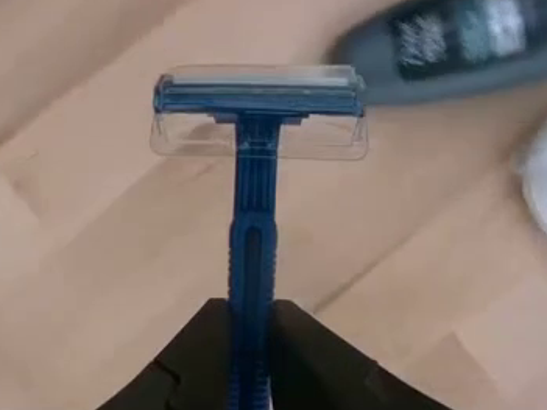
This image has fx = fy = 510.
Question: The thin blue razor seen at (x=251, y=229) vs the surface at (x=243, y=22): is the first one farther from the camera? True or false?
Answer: False

